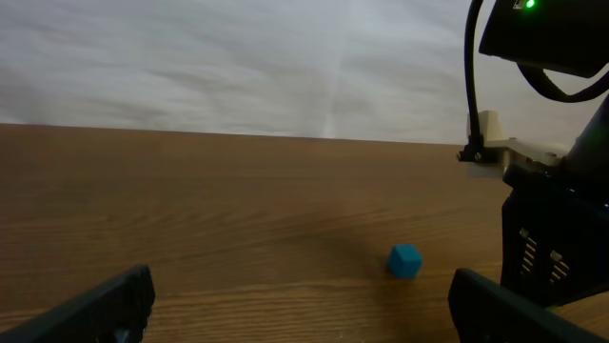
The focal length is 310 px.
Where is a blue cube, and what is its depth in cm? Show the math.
Location: (404, 260)
Edge pixels: (387, 261), (422, 261)
Apparent size = 422 − 387 = 35 px
True size ≈ 3.9 cm
Distance from the camera = focal length × true size ÷ apparent size = 310 × 3.9 ÷ 35 = 34.5 cm
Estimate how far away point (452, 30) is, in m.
0.63
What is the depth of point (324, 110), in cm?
66.0
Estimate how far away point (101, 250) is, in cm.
32.4
